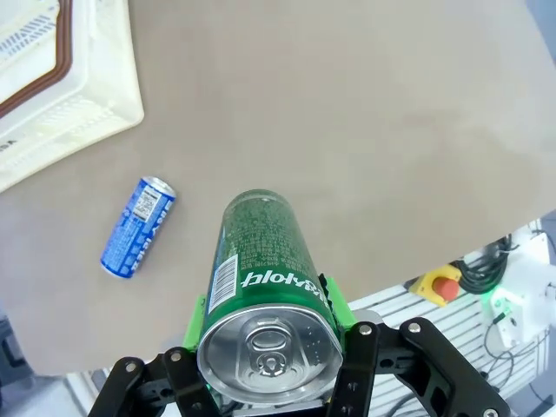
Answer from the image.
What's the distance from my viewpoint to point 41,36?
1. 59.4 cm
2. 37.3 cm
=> 2. 37.3 cm
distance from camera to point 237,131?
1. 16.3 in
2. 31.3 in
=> 1. 16.3 in
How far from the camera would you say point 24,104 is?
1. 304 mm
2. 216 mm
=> 2. 216 mm
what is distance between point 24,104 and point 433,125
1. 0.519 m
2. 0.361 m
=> 1. 0.519 m
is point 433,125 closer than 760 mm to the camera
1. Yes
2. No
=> 1. Yes
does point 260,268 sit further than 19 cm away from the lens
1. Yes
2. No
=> 2. No
